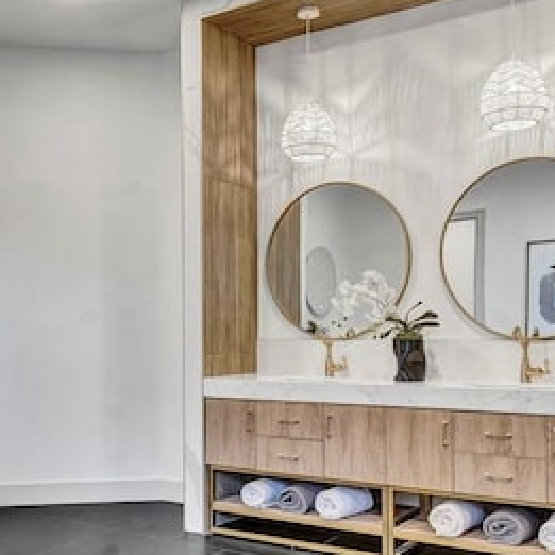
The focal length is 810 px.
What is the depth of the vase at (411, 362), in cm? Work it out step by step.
Endpoints: (409, 336), (409, 382)
Actual span ≈ 22.5 cm
Apparent span = 382 - 336 = 46 px
Depth = focal length × actual span / apparent span = 810 × 22.5 / 46 = 396.2 cm
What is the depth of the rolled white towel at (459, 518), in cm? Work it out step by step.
Endpoints: (427, 517), (484, 517)
Actual span ≈ 25.4 cm
Apparent span = 484 - 427 = 57 px
Depth = focal length × actual span / apparent span = 810 × 25.4 / 57 = 360.9 cm
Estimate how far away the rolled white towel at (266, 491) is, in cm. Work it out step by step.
Endpoints: (241, 488), (286, 488)
Actual span ≈ 23.2 cm
Apparent span = 286 - 241 = 45 px
Depth = focal length × actual span / apparent span = 810 × 23.2 / 45 = 417.6 cm
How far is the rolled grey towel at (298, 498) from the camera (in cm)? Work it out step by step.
Endpoints: (275, 505), (321, 487)
Actual span ≈ 25.2 cm
Apparent span = √((321 - 275)² + (505 - 487)²) = 49 px
Depth = focal length × actual span / apparent span = 810 × 25.2 / 49 = 416.6 cm
